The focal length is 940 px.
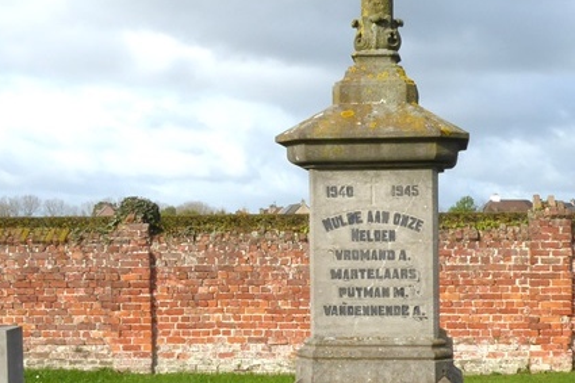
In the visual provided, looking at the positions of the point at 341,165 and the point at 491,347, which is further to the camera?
the point at 491,347

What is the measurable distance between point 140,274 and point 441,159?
7942mm

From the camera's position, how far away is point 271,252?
13.0 metres

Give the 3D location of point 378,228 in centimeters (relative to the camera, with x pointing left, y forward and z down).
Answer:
(-60, 622, 24)

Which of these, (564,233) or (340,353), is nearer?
(340,353)

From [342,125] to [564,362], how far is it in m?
7.70

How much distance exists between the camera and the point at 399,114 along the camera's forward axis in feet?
20.2

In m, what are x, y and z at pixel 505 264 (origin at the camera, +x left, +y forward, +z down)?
(-2.98, 12.66, 1.00)

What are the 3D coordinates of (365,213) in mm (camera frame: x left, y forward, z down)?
(-524, 6238, 145)

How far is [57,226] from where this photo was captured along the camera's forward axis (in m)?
14.1

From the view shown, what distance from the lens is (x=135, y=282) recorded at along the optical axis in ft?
43.7

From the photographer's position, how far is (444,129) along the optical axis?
19.8ft

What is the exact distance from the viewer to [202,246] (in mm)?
13211

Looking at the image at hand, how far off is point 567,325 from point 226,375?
470 centimetres

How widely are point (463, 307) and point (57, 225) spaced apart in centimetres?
618

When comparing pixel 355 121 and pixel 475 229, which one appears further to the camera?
pixel 475 229

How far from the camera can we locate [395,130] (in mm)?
6022

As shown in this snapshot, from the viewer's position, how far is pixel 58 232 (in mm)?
13729

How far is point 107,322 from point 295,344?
269 cm

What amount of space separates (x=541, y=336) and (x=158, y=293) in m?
5.35

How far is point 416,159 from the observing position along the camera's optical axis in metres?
6.08
